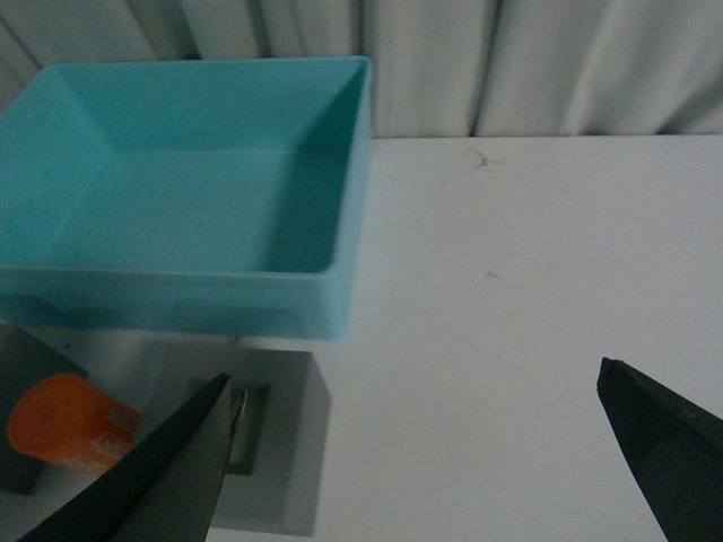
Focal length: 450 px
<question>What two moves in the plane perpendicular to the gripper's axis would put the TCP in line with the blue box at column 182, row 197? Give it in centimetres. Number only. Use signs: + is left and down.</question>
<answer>19.4, 9.1</answer>
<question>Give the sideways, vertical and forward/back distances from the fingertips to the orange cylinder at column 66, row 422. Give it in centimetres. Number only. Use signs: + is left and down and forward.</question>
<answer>17.3, 12.5, 9.7</answer>
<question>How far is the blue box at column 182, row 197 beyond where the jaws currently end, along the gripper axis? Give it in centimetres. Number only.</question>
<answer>36.5</answer>
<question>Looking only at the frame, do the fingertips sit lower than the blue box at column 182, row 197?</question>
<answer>yes</answer>
